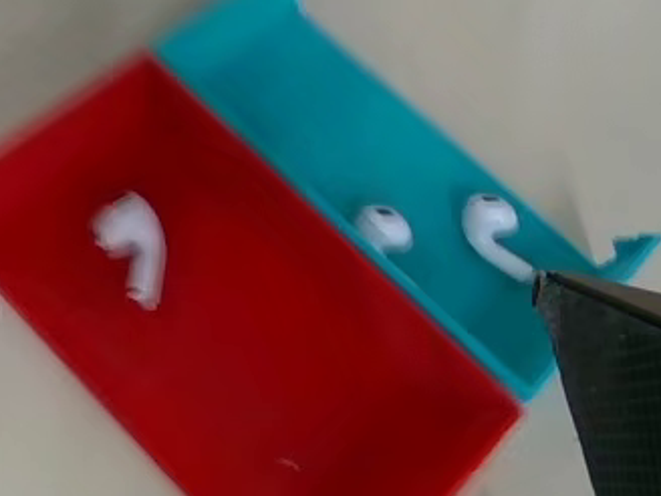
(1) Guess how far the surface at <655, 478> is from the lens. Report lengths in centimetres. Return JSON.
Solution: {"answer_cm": 8.2}
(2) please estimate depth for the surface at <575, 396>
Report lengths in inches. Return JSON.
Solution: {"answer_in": 3.9}
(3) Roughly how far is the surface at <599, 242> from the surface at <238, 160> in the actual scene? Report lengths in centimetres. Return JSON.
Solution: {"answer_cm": 14.7}
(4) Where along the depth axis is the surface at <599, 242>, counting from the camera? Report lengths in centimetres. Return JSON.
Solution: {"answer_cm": 32.2}
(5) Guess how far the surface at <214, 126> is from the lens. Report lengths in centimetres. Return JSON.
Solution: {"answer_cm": 26.3}
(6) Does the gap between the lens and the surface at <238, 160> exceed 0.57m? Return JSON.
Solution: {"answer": false}
